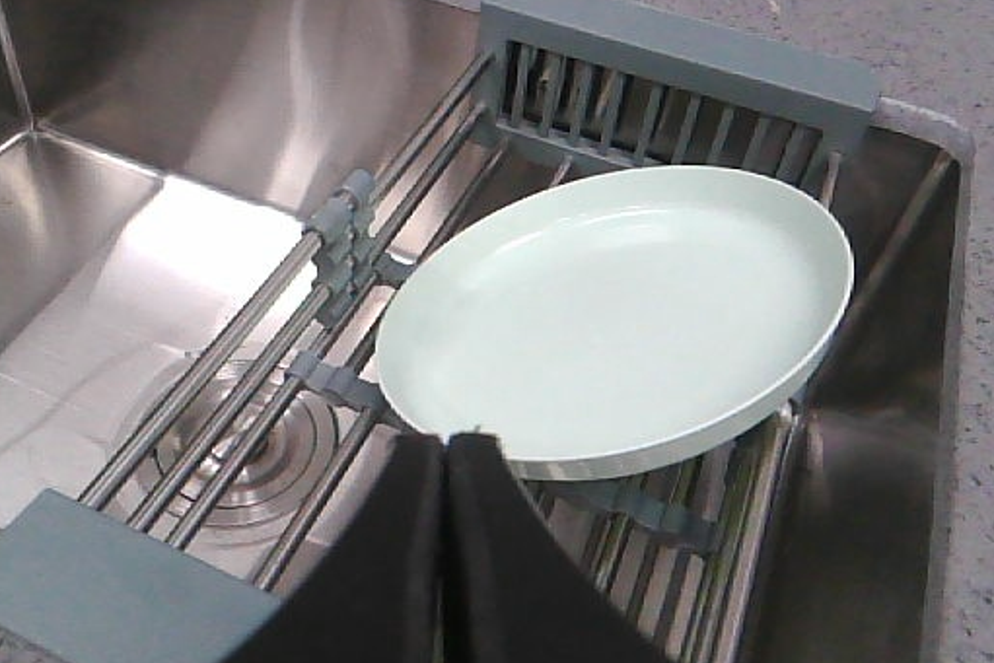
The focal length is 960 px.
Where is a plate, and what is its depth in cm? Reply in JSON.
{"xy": [625, 317], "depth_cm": 38.5}
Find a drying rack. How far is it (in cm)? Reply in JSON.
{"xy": [580, 84], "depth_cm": 48.7}
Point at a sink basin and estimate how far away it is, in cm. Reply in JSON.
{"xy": [96, 107], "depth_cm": 65.3}
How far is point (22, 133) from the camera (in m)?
0.670
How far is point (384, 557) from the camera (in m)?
0.086
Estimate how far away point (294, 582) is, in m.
0.420
